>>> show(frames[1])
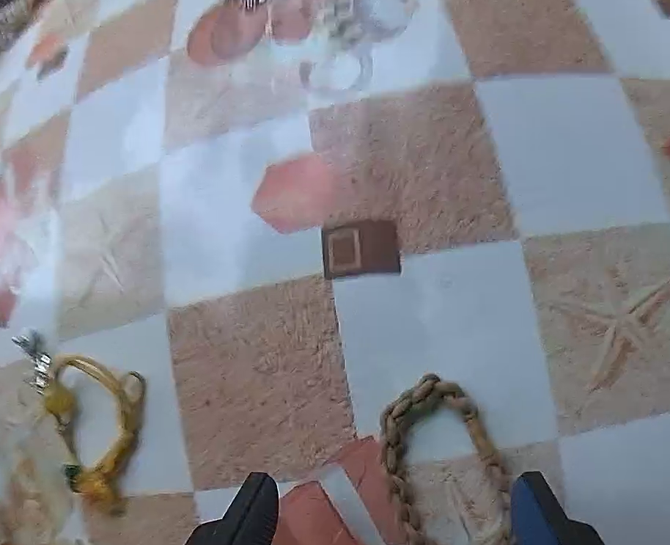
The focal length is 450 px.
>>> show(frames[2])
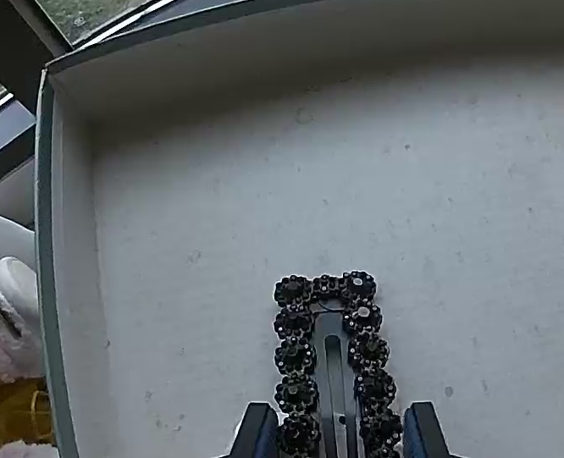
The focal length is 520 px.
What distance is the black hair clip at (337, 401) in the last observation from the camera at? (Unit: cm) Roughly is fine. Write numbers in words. twelve centimetres
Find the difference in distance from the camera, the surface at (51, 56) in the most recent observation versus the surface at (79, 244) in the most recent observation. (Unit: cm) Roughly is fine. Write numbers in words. forty-three centimetres
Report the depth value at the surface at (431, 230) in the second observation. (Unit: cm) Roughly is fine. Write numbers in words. fifteen centimetres
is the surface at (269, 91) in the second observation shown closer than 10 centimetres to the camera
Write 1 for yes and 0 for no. 0
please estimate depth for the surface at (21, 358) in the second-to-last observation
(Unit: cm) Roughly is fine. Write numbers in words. eighteen centimetres
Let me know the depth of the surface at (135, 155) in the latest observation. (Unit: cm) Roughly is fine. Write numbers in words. seventeen centimetres
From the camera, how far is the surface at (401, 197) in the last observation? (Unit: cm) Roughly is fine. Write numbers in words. fifteen centimetres
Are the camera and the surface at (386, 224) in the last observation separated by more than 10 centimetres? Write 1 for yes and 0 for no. 1
